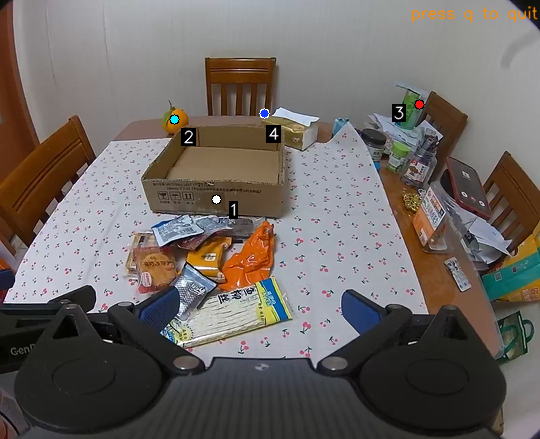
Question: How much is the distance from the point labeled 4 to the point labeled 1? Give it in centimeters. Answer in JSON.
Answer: {"answer_cm": 107.4}

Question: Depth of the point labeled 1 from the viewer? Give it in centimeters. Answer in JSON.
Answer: {"answer_cm": 42.8}

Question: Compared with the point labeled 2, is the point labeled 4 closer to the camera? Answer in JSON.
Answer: {"answer": false}

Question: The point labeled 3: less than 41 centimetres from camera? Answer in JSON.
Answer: {"answer": false}

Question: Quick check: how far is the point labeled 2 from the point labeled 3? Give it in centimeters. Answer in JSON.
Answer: {"answer_cm": 120.1}

